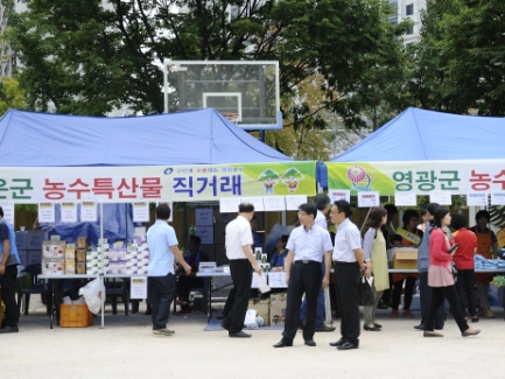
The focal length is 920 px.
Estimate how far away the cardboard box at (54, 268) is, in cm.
1321.1
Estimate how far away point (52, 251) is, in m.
13.23
